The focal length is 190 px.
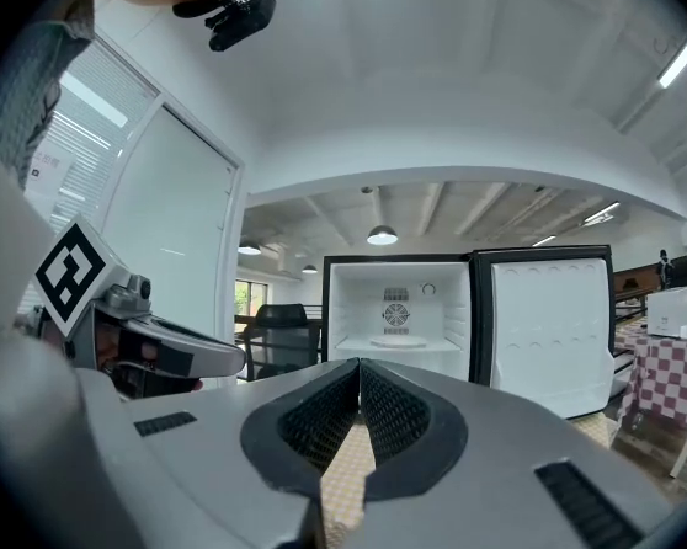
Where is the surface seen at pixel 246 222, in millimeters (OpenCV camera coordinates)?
(-2295, -1214, 4099)

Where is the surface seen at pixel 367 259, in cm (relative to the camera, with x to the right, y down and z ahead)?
(6.5, -4.2, 50.3)

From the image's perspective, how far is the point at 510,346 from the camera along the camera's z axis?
1.036 ft

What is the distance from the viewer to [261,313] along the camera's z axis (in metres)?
1.27

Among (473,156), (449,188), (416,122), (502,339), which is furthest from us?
(449,188)

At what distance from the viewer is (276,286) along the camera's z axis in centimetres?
483.7

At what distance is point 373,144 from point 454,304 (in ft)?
5.08

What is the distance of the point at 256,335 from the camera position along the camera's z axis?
1207 millimetres

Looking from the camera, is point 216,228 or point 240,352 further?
point 216,228

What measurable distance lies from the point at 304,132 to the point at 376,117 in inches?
29.41

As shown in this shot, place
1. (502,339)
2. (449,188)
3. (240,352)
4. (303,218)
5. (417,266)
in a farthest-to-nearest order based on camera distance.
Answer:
(303,218) → (449,188) → (417,266) → (502,339) → (240,352)

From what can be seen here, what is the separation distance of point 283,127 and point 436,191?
2.92 metres

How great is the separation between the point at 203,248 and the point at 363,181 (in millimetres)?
1413

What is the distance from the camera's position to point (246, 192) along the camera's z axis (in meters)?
1.63

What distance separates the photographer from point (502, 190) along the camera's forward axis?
269.8 cm

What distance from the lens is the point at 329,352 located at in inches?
19.42

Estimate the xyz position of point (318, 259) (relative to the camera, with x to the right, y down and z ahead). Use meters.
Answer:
(-0.655, -0.396, 4.792)

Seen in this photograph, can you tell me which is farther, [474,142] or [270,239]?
[270,239]

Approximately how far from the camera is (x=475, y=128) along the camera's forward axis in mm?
1181

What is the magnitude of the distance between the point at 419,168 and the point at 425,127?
1.594 feet

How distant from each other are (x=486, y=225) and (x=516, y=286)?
4908mm

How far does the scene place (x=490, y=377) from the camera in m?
0.33

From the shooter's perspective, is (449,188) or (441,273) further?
(449,188)
